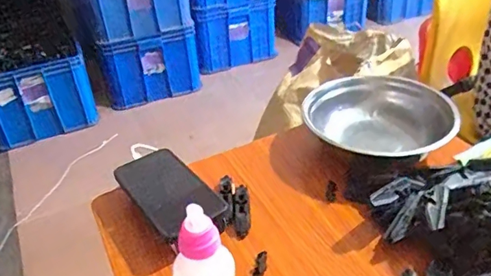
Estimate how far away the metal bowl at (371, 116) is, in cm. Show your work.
Edge pixels: (302, 116), (460, 116)
Actual size: about 22.6 cm
Size in the image = 460 - 302 = 158 px
Focal length: about 480 px
Depth = focal length * actual size / size in the image = 480 * 22.6 / 158 = 68.7 cm
